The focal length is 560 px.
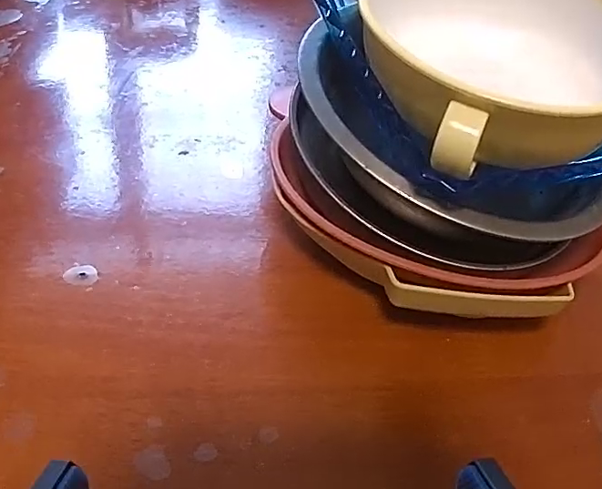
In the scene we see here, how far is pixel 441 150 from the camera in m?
0.167

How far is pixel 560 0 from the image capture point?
0.675 ft

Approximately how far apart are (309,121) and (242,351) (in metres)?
0.094

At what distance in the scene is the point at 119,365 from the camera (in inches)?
7.22

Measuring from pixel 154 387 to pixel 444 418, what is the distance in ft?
0.330

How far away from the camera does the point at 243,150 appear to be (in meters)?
0.289

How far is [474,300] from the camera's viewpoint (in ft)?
0.617

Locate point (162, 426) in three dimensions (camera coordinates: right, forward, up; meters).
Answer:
(-0.044, 0.168, -0.058)

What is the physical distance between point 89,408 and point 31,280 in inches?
2.67

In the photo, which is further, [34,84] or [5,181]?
[34,84]

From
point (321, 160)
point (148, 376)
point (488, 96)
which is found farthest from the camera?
point (321, 160)

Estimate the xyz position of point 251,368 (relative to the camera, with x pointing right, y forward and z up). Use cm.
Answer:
(-1.7, 19.0, -4.3)

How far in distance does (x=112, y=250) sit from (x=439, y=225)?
0.132 metres

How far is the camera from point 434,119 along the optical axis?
17.6cm

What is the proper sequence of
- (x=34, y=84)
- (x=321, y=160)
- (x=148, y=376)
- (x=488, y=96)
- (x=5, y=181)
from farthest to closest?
(x=34, y=84), (x=5, y=181), (x=321, y=160), (x=148, y=376), (x=488, y=96)

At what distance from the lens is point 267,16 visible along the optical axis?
1.496 feet

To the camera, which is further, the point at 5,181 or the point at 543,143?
the point at 5,181

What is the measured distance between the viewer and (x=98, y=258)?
22.1 cm

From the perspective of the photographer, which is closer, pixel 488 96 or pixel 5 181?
pixel 488 96

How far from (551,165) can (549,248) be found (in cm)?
3.7

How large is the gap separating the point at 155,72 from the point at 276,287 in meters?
0.208

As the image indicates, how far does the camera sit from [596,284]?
245mm

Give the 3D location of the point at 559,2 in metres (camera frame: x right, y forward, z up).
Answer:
(0.110, 0.206, 0.107)
